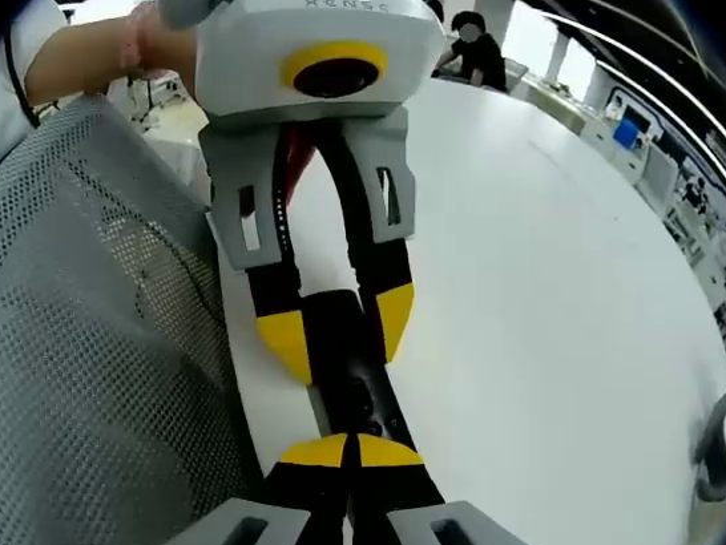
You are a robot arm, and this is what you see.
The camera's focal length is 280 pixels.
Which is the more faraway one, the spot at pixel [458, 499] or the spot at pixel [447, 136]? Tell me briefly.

Looks like the spot at pixel [447, 136].

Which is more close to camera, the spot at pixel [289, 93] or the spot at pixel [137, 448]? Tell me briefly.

the spot at pixel [289, 93]

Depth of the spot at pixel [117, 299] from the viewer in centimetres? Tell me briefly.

Somewhere near 14.9 centimeters.

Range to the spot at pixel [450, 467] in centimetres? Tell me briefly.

Around 12.4 centimeters.

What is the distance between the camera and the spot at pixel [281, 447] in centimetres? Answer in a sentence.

Its depth is about 12.2 centimeters.

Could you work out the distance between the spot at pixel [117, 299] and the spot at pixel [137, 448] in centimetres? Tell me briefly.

Around 10.9 centimeters, point to point.

